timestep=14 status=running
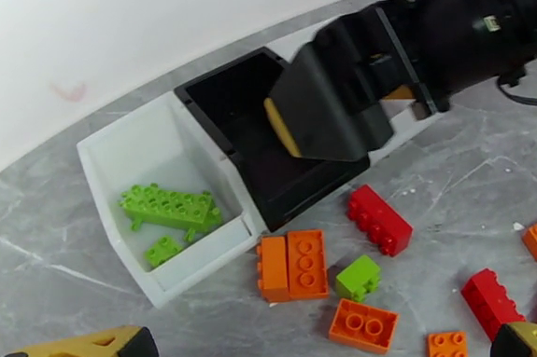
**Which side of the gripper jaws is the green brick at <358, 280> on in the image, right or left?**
right

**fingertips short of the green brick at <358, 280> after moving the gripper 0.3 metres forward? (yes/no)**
no

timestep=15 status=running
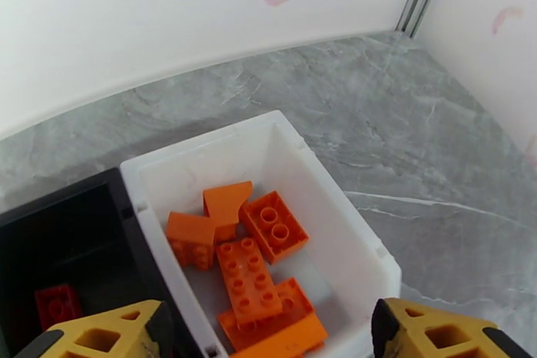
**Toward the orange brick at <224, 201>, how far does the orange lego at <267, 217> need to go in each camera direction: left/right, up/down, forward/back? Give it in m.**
0.031 metres to the left, 0.014 metres up, 0.014 metres back

